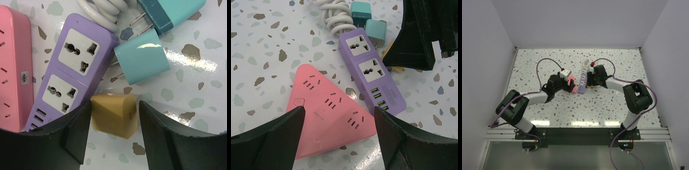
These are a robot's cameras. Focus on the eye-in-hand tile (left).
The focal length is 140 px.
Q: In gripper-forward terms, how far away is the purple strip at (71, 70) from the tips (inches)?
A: 0.7 in
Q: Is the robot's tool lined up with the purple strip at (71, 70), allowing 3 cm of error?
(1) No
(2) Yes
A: 1
